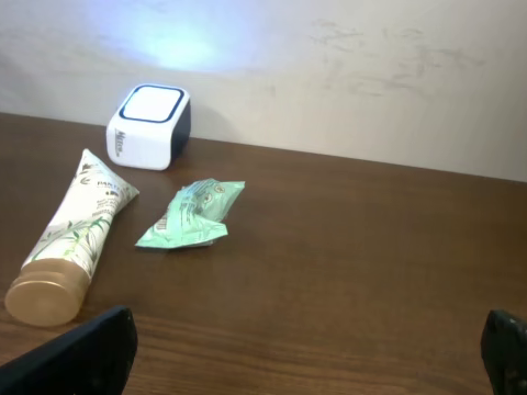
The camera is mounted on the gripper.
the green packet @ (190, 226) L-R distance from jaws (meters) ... left 0.117
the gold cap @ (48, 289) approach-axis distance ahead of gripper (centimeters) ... 13.8
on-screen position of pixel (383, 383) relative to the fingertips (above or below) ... below
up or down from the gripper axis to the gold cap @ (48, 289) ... down
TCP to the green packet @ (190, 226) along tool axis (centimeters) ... 23.4
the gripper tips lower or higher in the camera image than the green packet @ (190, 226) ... lower
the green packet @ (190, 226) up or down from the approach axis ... down
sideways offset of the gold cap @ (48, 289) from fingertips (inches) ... left 7.6
